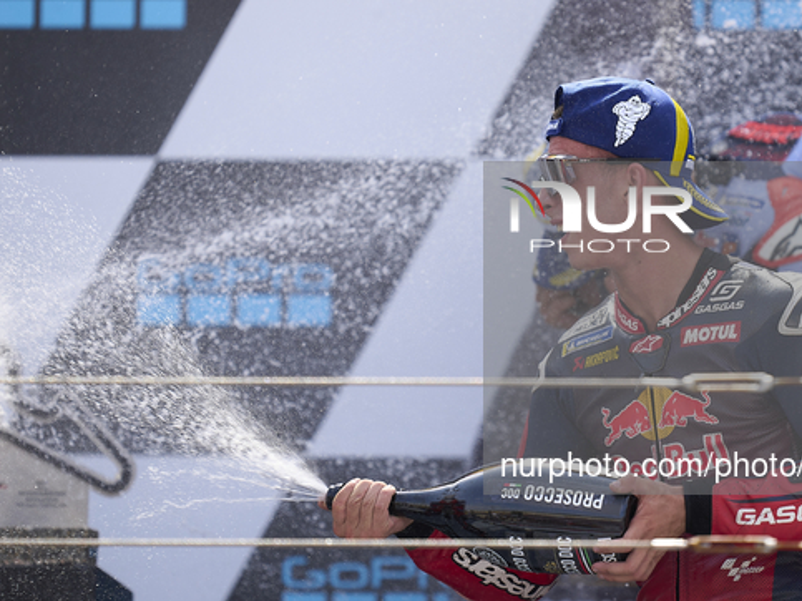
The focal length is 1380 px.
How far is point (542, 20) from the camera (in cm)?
213.1
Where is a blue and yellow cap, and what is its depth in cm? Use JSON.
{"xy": [635, 133], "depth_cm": 172.7}
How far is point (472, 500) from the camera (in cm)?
164.2
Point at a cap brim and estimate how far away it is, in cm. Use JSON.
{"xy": [699, 200], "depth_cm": 177.9}
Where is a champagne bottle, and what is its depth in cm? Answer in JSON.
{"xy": [522, 515], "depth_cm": 160.7}
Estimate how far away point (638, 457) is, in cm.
170.8
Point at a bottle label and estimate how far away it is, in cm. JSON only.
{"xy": [557, 497], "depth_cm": 159.7}
